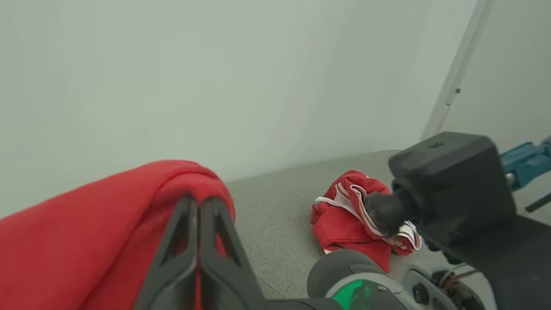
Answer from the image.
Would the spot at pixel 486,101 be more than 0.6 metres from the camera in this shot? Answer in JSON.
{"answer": true}
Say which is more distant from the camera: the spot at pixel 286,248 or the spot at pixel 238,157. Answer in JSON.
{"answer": "spot at pixel 238,157"}
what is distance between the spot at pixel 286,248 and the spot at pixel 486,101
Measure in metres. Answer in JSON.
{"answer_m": 1.03}
